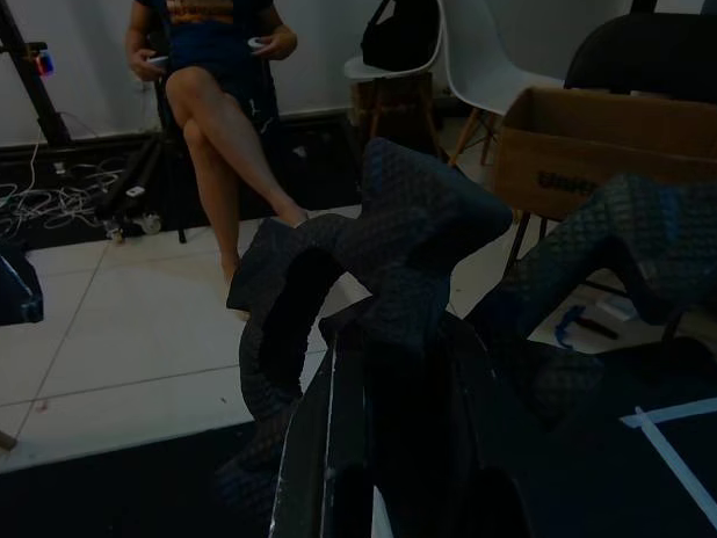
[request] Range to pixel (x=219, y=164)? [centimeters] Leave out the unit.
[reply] 121.0
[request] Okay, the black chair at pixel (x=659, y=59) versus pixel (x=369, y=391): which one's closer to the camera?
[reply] pixel (x=369, y=391)
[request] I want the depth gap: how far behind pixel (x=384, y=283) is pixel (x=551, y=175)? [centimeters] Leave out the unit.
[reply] 78.3
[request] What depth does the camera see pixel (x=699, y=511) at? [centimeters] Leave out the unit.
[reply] 80.6
